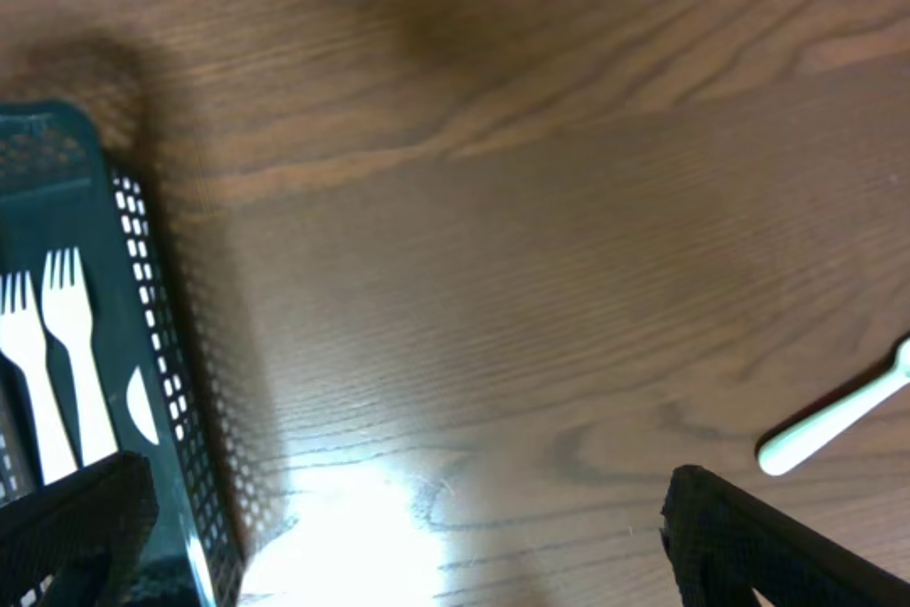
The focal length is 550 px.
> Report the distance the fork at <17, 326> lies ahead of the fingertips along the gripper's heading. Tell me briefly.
I'd say 20.4 centimeters.
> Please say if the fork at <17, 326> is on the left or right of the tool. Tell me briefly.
Left for the fork at <17, 326>.
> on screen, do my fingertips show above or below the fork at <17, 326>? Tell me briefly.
The fingertips appear below the fork at <17, 326> in the picture.
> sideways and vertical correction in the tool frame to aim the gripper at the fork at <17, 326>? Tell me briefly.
Move 22.4 centimeters left and 7.2 centimeters down.
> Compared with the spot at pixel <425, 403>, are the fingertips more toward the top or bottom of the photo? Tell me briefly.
The fingertips are closer to the bottom edge than the spot at pixel <425, 403>.
